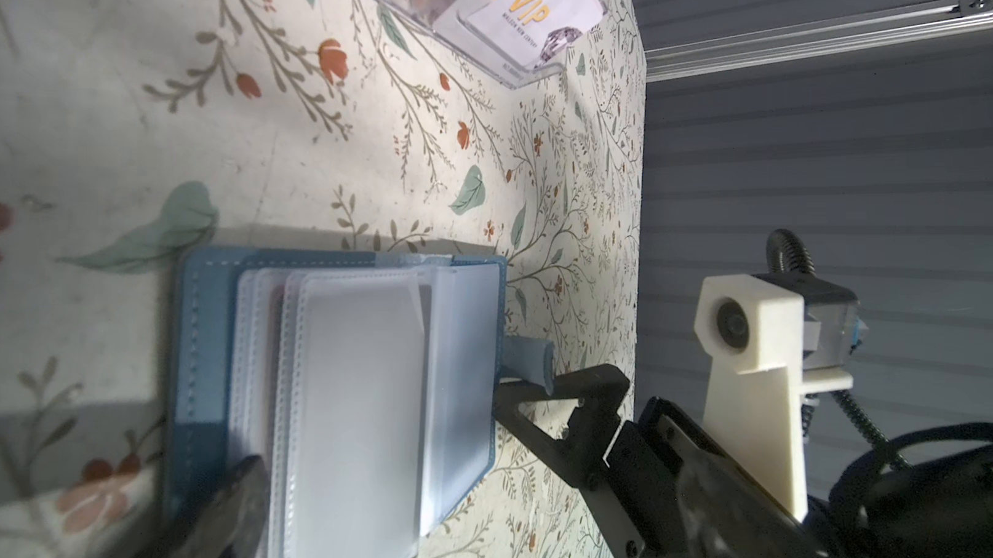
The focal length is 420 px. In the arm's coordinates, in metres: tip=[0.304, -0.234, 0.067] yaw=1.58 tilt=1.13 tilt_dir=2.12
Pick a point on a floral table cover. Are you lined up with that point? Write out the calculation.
Floral table cover: at (146, 90)
Going straight down, the gripper lands at: (333, 440)
Error right in the image ≈ -0.041 m
Error up in the image ≈ 0.080 m
Image right, in the arm's axes = (cos(yaw), sin(yaw)) = (cos(1.58), sin(1.58)) = (-0.009, 1.000)
Image up, in the arm's axes = (-sin(yaw), cos(yaw)) = (-1.000, -0.009)
Move = error right · image right + error up · image up = -0.041 · (-0.009, 1.000) + 0.080 · (-1.000, -0.009) = (-0.080, -0.042) m
Goal = tip + move = (0.304, -0.234) + (-0.080, -0.042) = (0.224, -0.276) m
Length of the move = √((-0.080)² + (-0.042)²) = 0.090 m
Lined up (within 0.02 m)? 0.090 ≥ 0.02, so no
